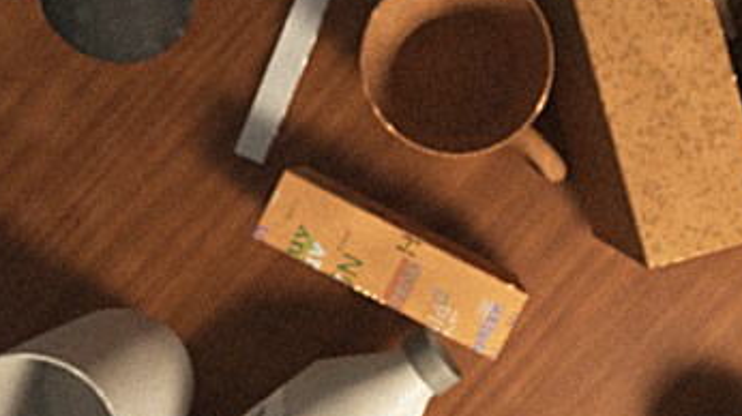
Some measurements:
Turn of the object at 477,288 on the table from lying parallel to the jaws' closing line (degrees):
28°
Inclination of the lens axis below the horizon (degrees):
82°
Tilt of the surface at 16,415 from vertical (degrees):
1°
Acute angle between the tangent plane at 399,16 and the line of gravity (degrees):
6°
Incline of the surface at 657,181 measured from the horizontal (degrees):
0°
